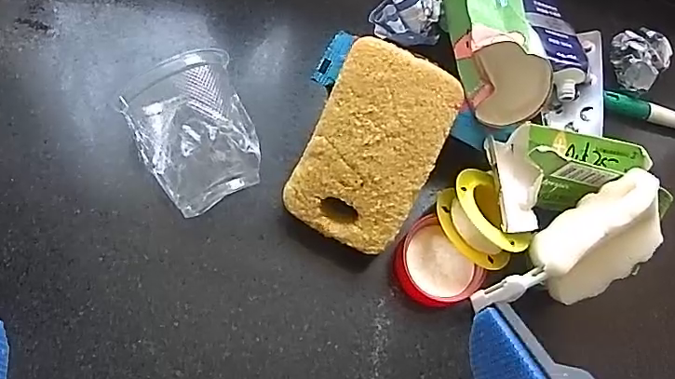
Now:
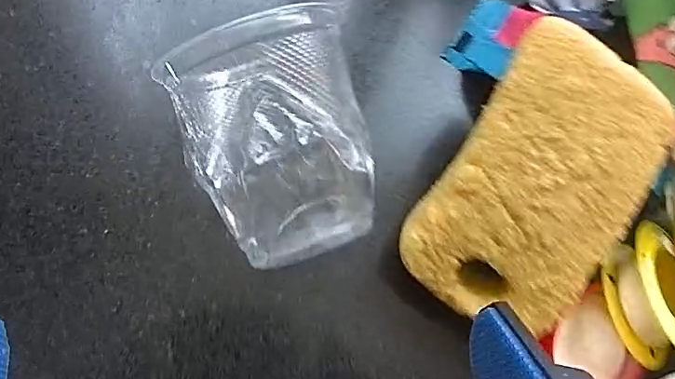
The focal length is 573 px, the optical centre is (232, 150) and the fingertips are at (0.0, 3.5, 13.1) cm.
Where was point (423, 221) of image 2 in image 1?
[293, 177]
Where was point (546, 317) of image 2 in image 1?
[388, 231]
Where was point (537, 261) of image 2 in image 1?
[372, 193]
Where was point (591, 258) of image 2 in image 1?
[411, 187]
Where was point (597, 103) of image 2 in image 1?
[398, 86]
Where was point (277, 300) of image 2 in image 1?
[207, 242]
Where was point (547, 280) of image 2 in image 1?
[382, 205]
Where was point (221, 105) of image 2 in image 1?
[161, 124]
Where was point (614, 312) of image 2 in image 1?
[448, 231]
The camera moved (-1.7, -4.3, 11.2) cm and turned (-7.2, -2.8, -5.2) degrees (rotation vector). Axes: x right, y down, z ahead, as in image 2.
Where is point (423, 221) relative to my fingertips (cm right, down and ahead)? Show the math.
In image 1: (293, 177)
Lens distortion: small
With the camera's turn undone = (293, 177) rotated by (7.2, 2.8, 5.2) degrees = (322, 112)
Parallax in y = 112 − 221 = -109 px
Pixels from centre = 112 − 150 = -38 px
Depth = (focal length × move down − pixels from centre × move ahead) ÷ parallax = (573 × (-4.3) − (-38) × 11.2) ÷ (-109) = (-2463.9 − (-425.6)) ÷ (-109) = -2038.3 ÷ (-109) = 18.7 cm
Right of the camera ≈ 6.5 cm
Down from the camera ≈ 2.4 cm
From the fingertips = (right, down, depth) − fingertips = (6.5, 2.4, 18.7) − (0.0, 3.5, 13.1) = (6.5, -1.1, 5.6) cm
Between the fingers? no
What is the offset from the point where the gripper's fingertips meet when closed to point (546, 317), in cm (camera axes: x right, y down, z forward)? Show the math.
In image 1: (388, 231)
Lens distortion: too large to triangulate
Estimated depth ≈ 16.8 cm
Right of the camera ≈ 10.7 cm
Down from the camera ≈ 5.7 cm
From the fingertips = (right, down, depth) − fingertips = (10.7, 5.7, 16.8) − (0.0, 3.5, 13.1) = (10.7, 2.2, 3.7) cm
Between the fingers? no
